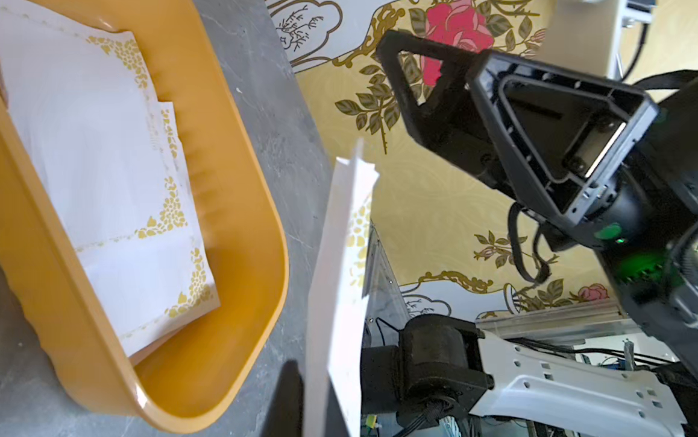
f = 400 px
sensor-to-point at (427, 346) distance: 43.4 cm
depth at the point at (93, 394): 18.2 cm
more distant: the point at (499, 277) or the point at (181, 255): the point at (499, 277)
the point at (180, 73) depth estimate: 27.7 cm
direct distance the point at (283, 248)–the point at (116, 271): 11.9 cm
